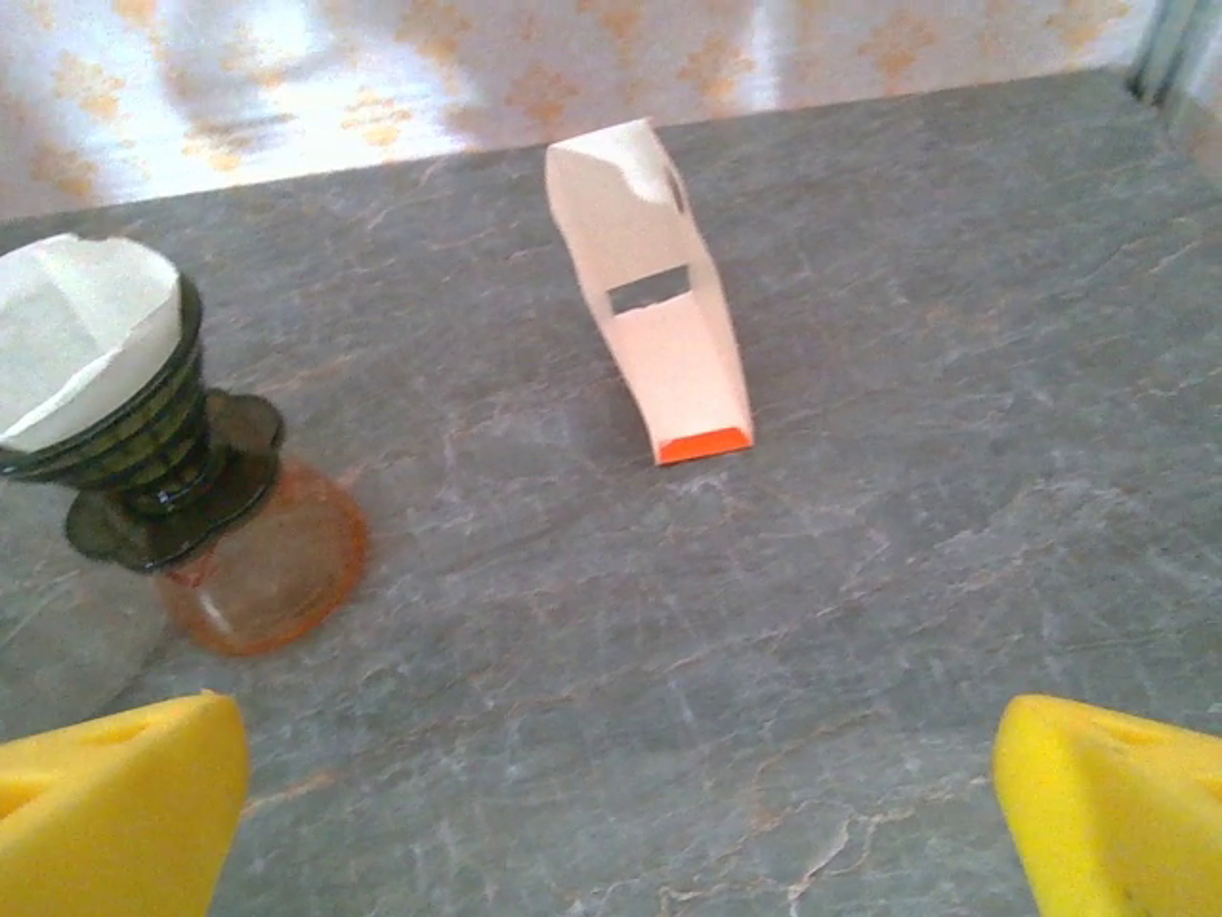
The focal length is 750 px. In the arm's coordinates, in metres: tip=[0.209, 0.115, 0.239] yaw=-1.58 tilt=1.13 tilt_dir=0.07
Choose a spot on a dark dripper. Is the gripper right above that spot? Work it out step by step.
Dark dripper: at (157, 444)
Going straight down, the gripper lands: below the image
Offset right in the image: about -0.193 m
Offset up in the image: about 0.146 m
Image right, in the arm's axes = (cos(yaw), sin(yaw)) = (cos(-1.58), sin(-1.58)) = (-0.009, -1.000)
Image up, in the arm's axes = (-sin(yaw), cos(yaw)) = (1.000, -0.009)
Move = offset right * image right + offset up * image up = -0.193 * (-0.009, -1.000) + 0.146 * (1.000, -0.009) = (0.148, 0.192) m
New position = tip + move = (0.209, 0.115) + (0.148, 0.192) = (0.357, 0.307) m
Distance to move = sqrt(0.148^2 + 0.192^2) = 0.242 m
Lined up (within 0.02 m)? 0.242 >= 0.02, so no
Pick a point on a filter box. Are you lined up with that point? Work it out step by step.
Filter box: at (650, 308)
Going straight down, the gripper lands: below the image
Offset right in the image: about -0.018 m
Offset up in the image: about 0.340 m
Image right, in the arm's axes = (cos(yaw), sin(yaw)) = (cos(-1.58), sin(-1.58)) = (-0.009, -1.000)
Image up, in the arm's axes = (-sin(yaw), cos(yaw)) = (1.000, -0.009)
Move = offset right * image right + offset up * image up = -0.018 * (-0.009, -1.000) + 0.340 * (1.000, -0.009) = (0.340, 0.015) m
New position = tip + move = (0.209, 0.115) + (0.340, 0.015) = (0.549, 0.130) m
Distance to move = sqrt(0.340^2 + 0.015^2) = 0.340 m
Lined up (within 0.02 m)? 0.340 >= 0.02, so no
